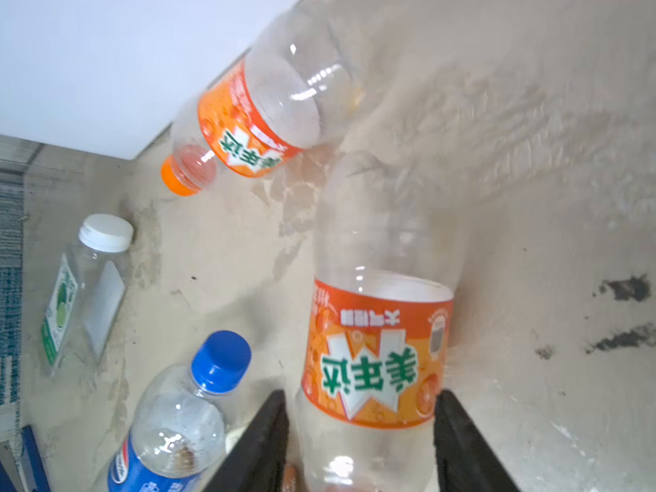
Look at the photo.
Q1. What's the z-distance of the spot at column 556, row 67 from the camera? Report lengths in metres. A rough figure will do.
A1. 0.13

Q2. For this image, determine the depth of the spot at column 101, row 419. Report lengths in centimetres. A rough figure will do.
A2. 39

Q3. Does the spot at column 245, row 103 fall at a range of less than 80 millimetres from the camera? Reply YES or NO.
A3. NO

